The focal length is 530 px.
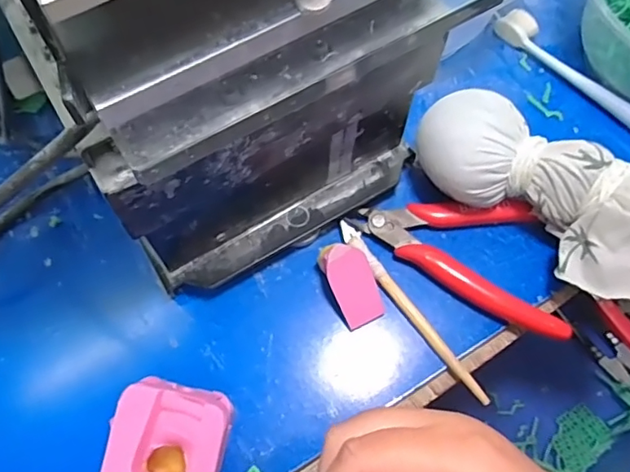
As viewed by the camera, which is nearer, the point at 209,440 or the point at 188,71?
the point at 188,71

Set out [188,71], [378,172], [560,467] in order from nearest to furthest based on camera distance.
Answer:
[188,71]
[378,172]
[560,467]

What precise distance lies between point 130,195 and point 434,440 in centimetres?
13.6

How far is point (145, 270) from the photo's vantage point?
0.29 m

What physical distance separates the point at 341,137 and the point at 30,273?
18.8 cm

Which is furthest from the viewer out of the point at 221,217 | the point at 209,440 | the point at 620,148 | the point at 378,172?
the point at 620,148

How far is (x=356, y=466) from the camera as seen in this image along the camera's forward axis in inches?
6.81

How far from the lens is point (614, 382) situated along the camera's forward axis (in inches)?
15.69

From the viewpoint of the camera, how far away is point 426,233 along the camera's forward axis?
29.8cm

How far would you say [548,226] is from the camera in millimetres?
284

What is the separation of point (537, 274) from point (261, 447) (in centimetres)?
17.0

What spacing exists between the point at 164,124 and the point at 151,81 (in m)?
0.03

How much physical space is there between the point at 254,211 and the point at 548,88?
0.21 m

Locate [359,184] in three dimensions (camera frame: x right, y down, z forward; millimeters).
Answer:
(24, -29, 295)

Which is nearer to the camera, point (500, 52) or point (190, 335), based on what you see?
point (190, 335)

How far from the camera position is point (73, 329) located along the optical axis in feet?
0.90

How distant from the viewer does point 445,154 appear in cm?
27.0

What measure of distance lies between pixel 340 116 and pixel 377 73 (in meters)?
0.02

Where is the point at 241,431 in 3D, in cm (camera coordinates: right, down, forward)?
(-3.6, 9.5, 25.3)

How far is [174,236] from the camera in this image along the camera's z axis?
0.797 feet

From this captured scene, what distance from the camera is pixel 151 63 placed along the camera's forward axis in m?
0.16

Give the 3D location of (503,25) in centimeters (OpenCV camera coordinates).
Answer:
(12.3, -13.8, 35.1)
